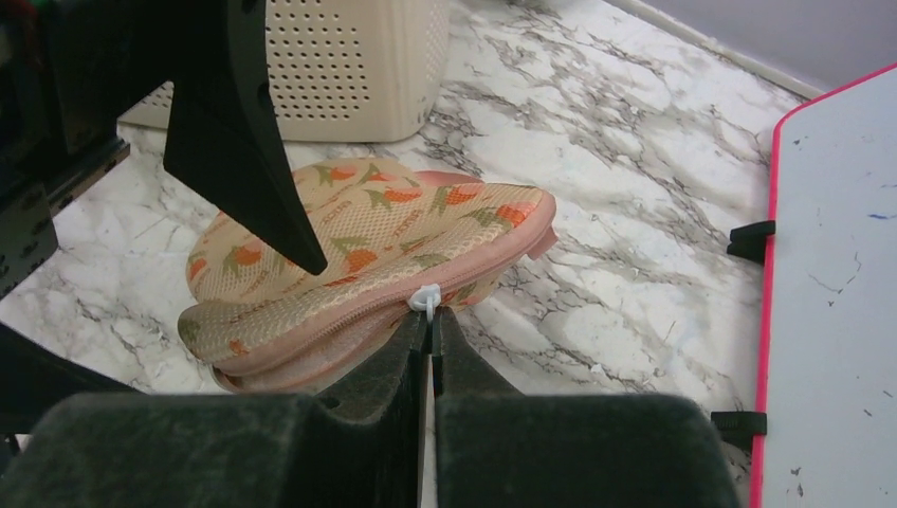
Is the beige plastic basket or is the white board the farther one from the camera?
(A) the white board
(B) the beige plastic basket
B
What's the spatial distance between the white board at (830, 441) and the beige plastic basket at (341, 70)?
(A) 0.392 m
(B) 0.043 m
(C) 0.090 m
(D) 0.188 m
A
